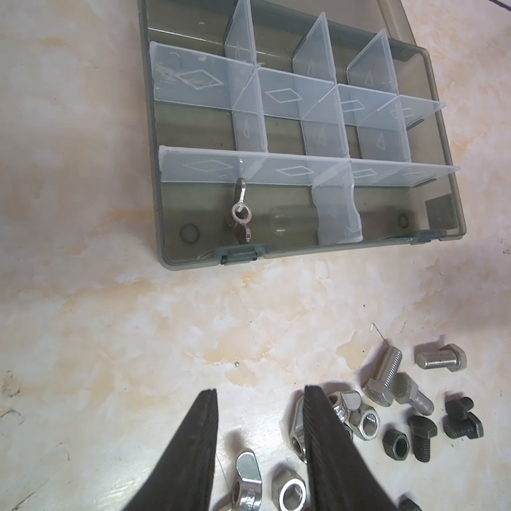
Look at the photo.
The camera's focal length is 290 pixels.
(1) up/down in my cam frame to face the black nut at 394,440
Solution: down
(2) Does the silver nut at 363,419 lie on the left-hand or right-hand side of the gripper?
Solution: right
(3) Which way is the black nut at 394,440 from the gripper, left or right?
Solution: right
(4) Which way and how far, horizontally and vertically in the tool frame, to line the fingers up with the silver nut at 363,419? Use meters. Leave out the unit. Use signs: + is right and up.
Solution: [0.095, -0.154]
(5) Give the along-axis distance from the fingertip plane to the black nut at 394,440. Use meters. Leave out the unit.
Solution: 0.095
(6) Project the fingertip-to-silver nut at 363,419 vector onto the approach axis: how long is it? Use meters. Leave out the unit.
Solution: 0.097
